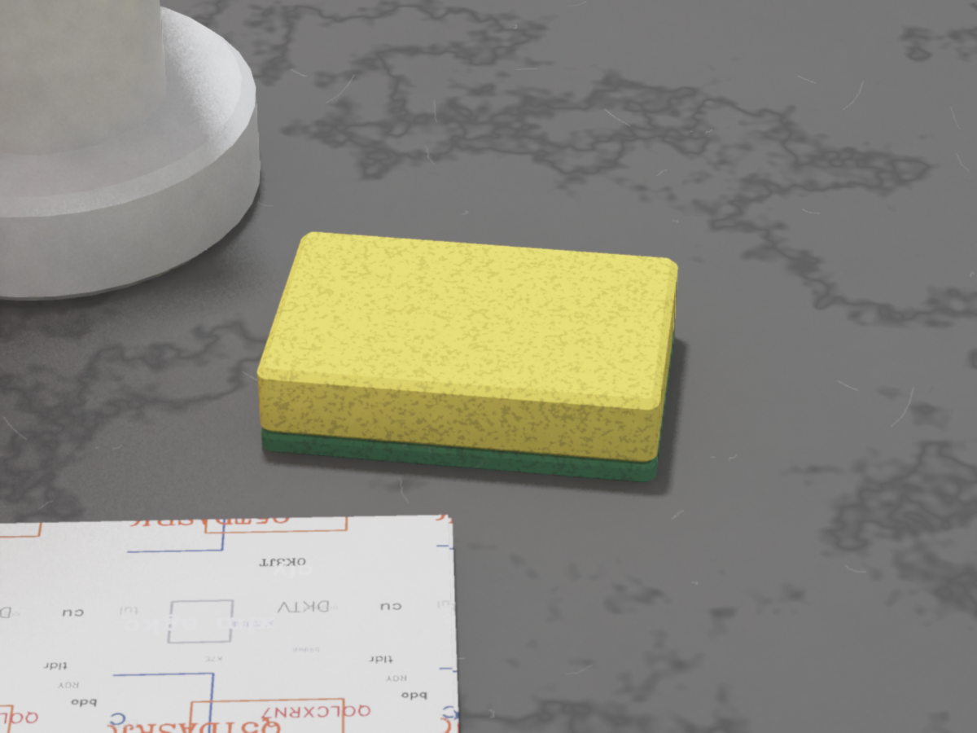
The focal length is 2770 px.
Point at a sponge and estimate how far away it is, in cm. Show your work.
Position in the image: (470, 357)
Edge pixels: (268, 338), (669, 371)
Span in the image = sqrt((669 - 268)^2 + (371 - 338)^2) = 402 px
Real span ≈ 10.5 cm
Depth = focal length * real span / span in the image = 2770 * 10.5 / 402 = 72.4 cm
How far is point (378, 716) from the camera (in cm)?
63.7
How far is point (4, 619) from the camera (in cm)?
66.4
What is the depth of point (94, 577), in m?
0.68
